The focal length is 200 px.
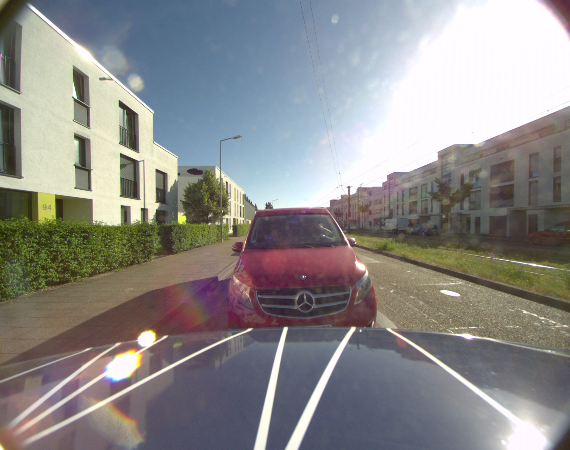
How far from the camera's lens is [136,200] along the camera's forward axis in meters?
12.1

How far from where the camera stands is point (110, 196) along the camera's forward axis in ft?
33.5

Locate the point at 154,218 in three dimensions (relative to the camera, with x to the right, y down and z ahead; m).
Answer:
(-8.98, -0.59, 13.69)

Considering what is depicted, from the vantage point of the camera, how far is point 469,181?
27344 mm

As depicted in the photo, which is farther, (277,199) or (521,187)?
(277,199)

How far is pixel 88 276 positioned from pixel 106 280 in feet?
1.38

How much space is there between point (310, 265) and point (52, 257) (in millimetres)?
5851

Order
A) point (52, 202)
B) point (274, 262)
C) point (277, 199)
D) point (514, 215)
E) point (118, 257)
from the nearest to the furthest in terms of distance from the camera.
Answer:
point (274, 262) → point (118, 257) → point (52, 202) → point (514, 215) → point (277, 199)

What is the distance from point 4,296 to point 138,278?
93.0 inches

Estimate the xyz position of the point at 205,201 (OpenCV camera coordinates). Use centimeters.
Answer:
(-642, -202, 1591)

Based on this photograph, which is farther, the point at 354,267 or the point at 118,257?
the point at 118,257

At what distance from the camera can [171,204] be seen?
15724mm

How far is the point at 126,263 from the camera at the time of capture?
6.70 meters

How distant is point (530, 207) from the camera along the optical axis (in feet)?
58.9

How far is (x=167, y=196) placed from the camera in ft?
49.9

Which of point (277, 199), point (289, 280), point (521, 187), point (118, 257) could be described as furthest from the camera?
point (277, 199)

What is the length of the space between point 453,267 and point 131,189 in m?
15.8

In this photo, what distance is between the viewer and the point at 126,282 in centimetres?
551

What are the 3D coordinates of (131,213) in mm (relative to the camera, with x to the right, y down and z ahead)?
(-8966, -822, 11636)

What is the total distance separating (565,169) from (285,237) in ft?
93.3

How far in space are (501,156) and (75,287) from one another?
3665 cm

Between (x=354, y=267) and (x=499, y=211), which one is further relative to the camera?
(x=499, y=211)

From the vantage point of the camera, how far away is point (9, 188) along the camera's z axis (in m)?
6.46
